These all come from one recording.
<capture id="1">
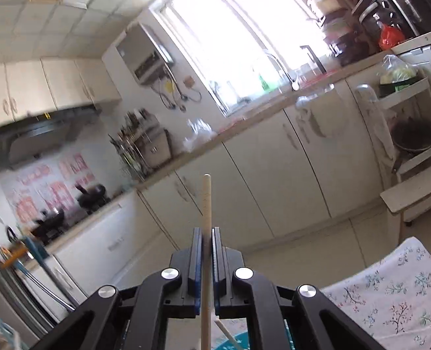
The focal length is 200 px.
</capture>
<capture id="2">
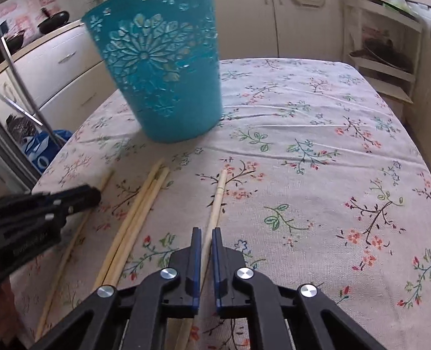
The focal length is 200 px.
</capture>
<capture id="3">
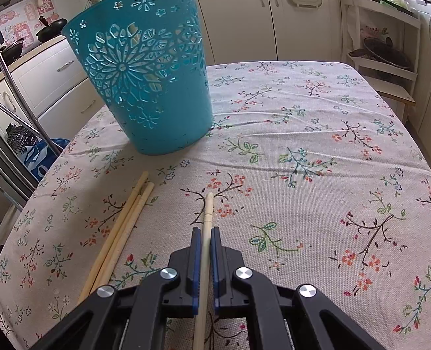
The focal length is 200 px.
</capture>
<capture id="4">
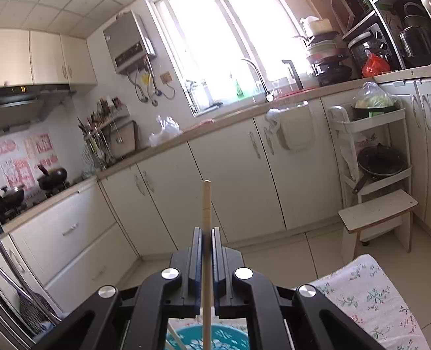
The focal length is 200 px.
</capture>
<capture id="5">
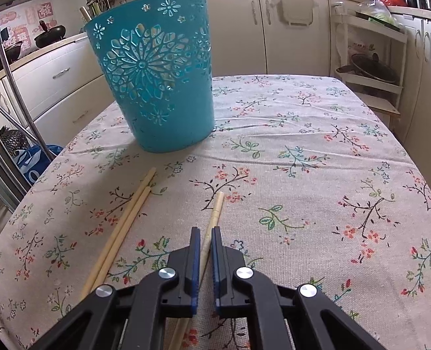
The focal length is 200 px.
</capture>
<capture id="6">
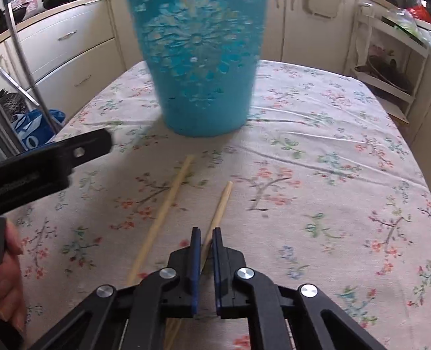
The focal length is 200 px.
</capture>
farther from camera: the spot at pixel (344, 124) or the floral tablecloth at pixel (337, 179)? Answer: The spot at pixel (344, 124), I'd say.
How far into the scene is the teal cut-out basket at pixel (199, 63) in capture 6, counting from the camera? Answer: 14 centimeters, roughly.
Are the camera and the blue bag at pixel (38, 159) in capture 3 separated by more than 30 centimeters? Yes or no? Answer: yes
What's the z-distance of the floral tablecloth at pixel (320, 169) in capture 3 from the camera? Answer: Estimated at 15 centimeters.
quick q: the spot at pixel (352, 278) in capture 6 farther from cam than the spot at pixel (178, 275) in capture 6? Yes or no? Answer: yes
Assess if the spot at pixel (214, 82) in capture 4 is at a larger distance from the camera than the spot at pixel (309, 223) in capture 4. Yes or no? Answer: yes
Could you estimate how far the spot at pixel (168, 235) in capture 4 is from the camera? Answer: Estimated at 131 centimeters.
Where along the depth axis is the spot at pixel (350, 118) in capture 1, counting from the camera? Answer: About 81 centimeters.
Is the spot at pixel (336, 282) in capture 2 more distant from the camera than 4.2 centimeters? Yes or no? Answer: yes
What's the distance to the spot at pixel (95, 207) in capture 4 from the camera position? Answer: Around 120 centimeters.
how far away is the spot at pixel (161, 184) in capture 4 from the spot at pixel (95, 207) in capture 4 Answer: Just about 52 centimeters.
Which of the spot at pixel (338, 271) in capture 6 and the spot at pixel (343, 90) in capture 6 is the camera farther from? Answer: I'd go with the spot at pixel (343, 90) in capture 6.
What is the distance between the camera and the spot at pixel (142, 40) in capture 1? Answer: Maybe 138 centimeters.
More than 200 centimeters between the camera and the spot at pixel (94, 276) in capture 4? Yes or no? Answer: no
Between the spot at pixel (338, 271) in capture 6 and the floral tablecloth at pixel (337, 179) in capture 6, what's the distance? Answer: I get 9 centimeters.
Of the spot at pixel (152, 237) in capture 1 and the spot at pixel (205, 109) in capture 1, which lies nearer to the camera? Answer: The spot at pixel (152, 237) in capture 1, I think.
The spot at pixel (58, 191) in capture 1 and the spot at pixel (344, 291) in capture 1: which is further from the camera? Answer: The spot at pixel (58, 191) in capture 1 is deeper.
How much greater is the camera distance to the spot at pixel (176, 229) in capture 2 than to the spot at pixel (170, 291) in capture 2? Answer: Estimated 7 centimeters.
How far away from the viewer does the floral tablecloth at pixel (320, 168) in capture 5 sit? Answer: About 16 centimeters.
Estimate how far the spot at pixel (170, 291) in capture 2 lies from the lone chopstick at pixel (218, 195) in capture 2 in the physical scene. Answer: About 9 centimeters.
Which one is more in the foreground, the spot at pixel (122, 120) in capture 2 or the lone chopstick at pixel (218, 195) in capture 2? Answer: That would be the lone chopstick at pixel (218, 195) in capture 2.
